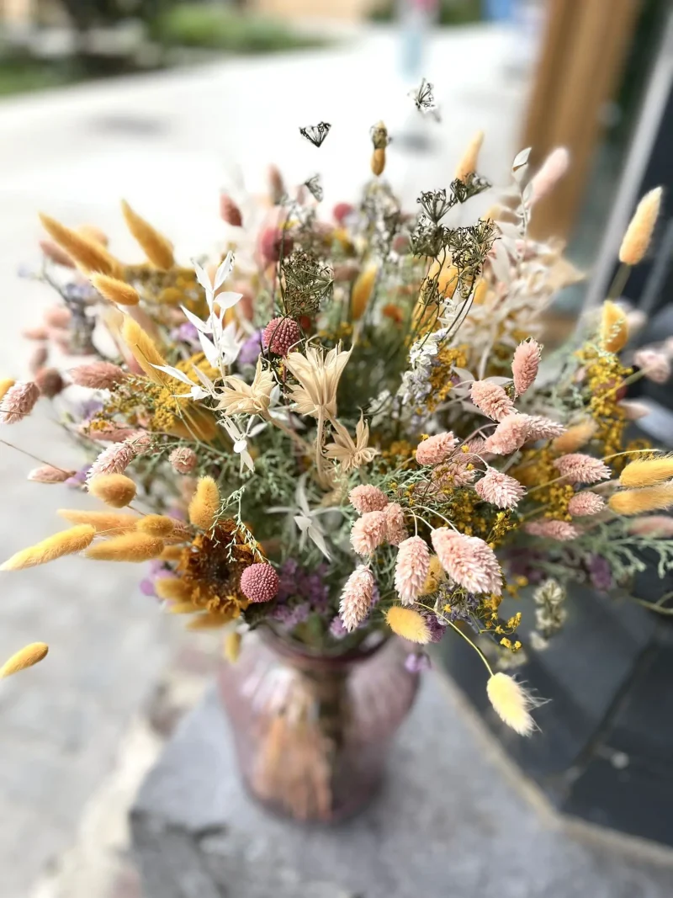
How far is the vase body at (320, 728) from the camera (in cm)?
73.8
